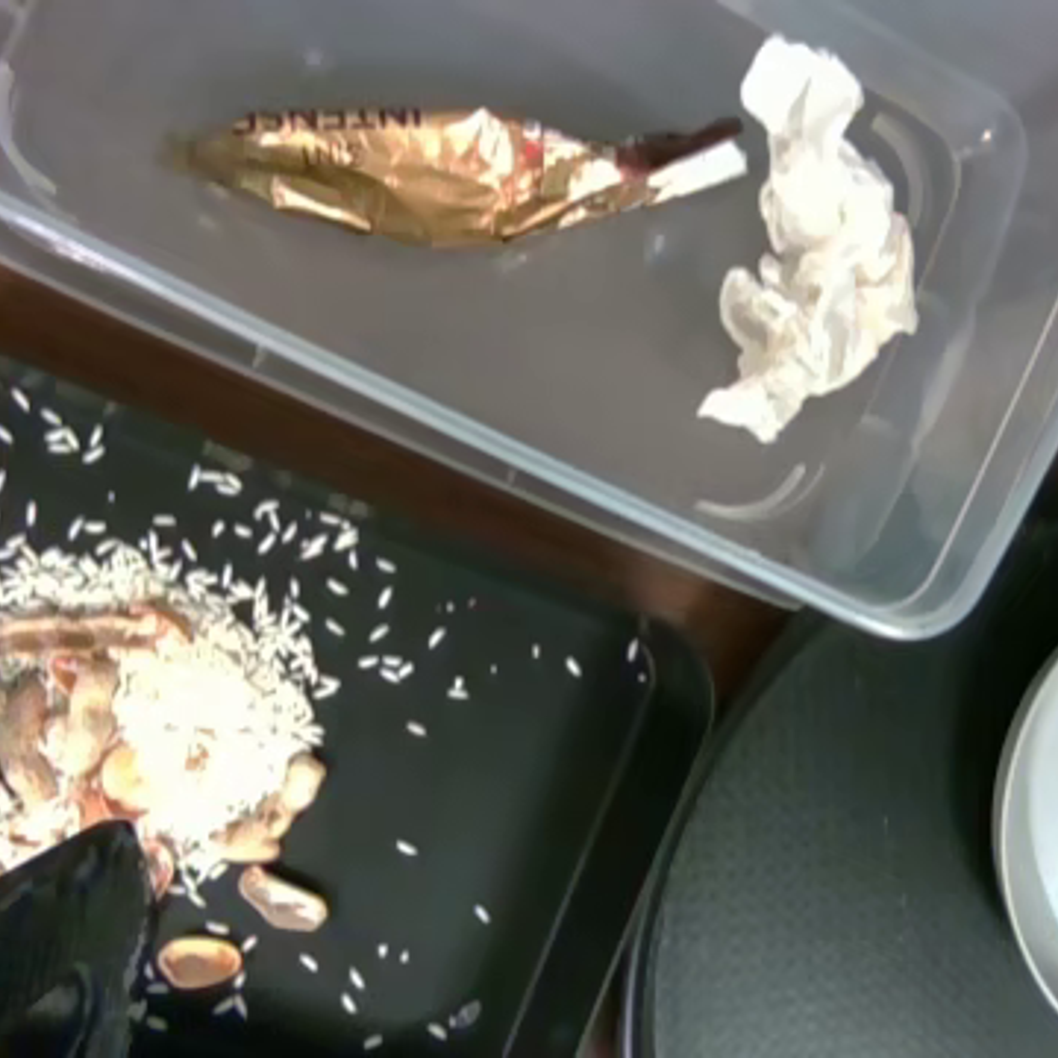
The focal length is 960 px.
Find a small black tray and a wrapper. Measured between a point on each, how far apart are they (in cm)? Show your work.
Small black tray: pixel (533, 794), depth ≈ 31.2 cm
Wrapper: pixel (433, 177), depth ≈ 27.8 cm
Offset across the image ≈ 19.1 cm
Depth offset = 31.2 − 27.8 = 3.4 cm
Distance = √(offset across the image² + depth offset²) = √(19.1² + 3.4²) = 19.4 cm
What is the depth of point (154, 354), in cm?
29.4
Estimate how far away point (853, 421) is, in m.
0.33
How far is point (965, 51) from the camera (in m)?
0.31
